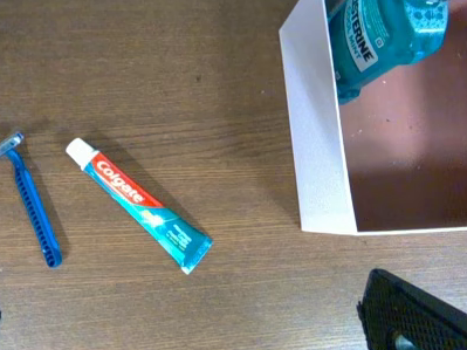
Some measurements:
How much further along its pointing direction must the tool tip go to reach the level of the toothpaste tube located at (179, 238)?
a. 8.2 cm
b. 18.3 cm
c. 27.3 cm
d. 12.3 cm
b. 18.3 cm
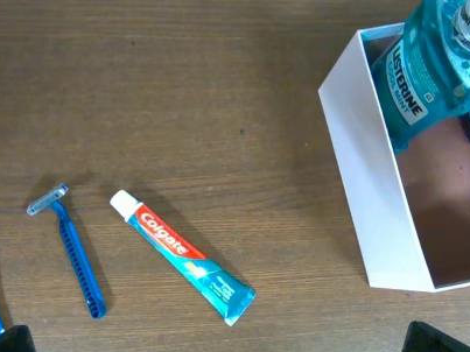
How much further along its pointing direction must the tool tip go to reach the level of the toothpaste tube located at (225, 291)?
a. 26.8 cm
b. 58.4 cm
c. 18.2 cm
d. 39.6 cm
c. 18.2 cm
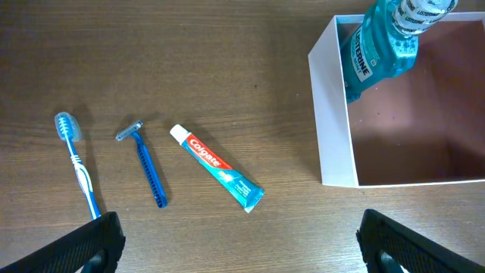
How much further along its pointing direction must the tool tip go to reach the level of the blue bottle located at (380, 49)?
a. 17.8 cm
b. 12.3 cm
a. 17.8 cm
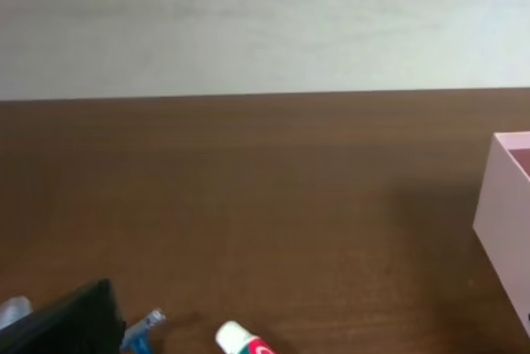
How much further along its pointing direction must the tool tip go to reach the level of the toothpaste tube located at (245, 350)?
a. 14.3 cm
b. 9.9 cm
b. 9.9 cm
